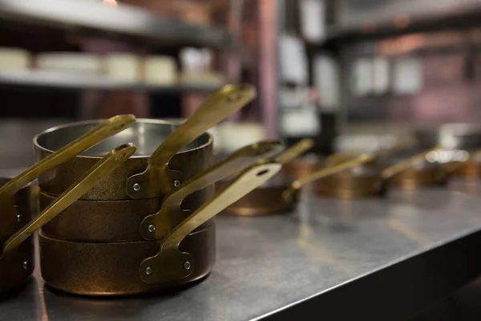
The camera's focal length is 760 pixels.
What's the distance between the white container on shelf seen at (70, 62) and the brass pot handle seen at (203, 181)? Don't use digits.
one hundred sixty centimetres
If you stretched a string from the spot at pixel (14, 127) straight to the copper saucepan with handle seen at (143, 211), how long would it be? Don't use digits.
one hundred eighty-two centimetres
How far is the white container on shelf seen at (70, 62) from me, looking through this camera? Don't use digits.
two hundred eighteen centimetres
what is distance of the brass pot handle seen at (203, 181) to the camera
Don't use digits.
sixty-eight centimetres
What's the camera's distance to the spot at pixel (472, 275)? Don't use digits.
ninety-two centimetres
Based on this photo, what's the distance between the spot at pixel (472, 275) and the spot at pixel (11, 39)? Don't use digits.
one hundred eighty-one centimetres
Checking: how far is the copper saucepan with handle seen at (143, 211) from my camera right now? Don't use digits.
sixty-seven centimetres
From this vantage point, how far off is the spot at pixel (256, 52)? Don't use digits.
three hundred thirteen centimetres
